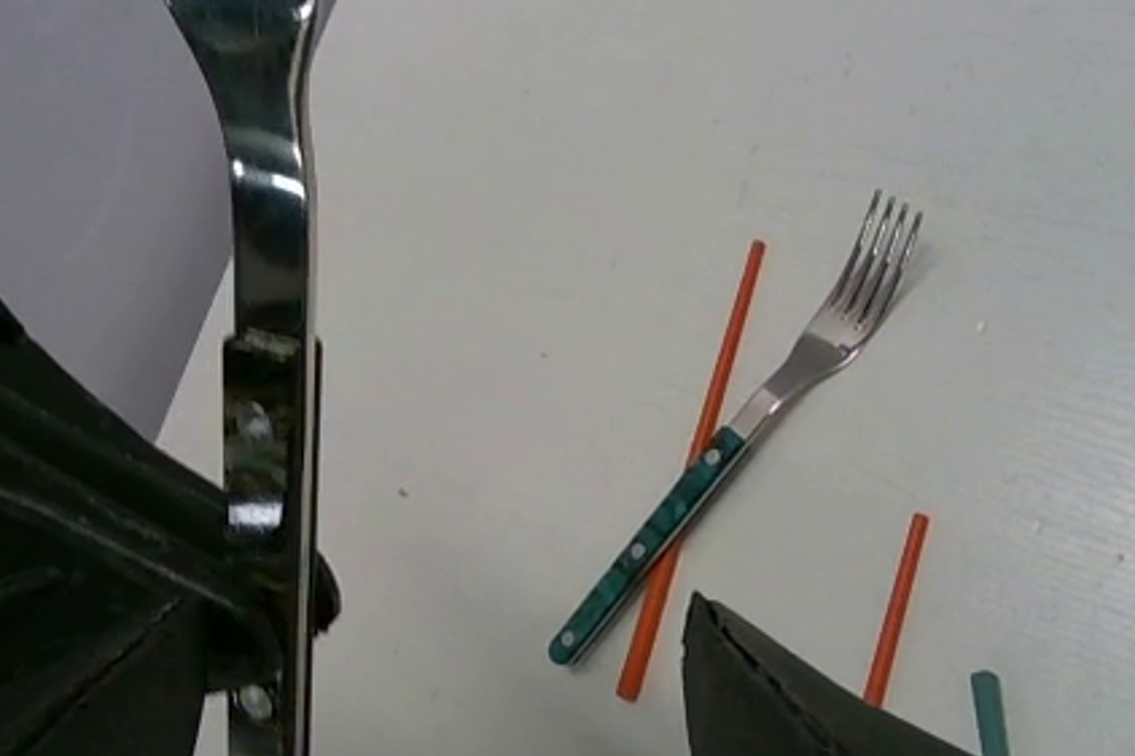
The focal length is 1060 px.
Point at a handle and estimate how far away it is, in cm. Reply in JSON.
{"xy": [711, 466], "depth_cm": 39.6}
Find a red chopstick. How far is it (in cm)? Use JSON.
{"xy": [662, 574], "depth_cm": 41.0}
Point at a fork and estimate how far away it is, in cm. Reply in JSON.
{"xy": [859, 302], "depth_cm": 38.3}
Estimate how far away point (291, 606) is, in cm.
15.2
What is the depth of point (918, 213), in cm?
37.5
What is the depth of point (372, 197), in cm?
60.6
